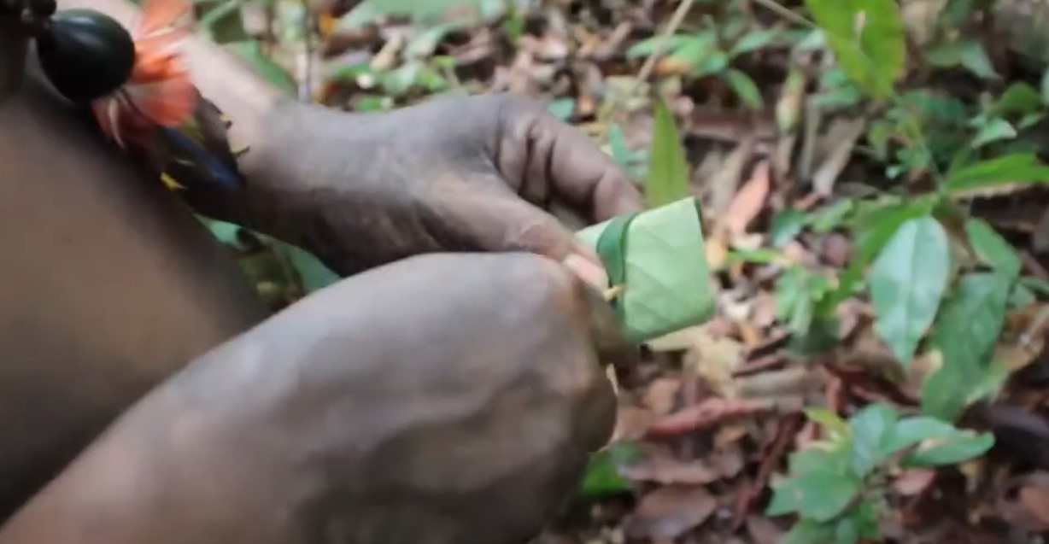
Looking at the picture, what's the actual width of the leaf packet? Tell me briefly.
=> 0.040 m wide.
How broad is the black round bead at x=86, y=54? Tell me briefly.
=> 0.029 m or so.
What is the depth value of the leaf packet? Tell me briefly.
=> Roughly 0.689 m.
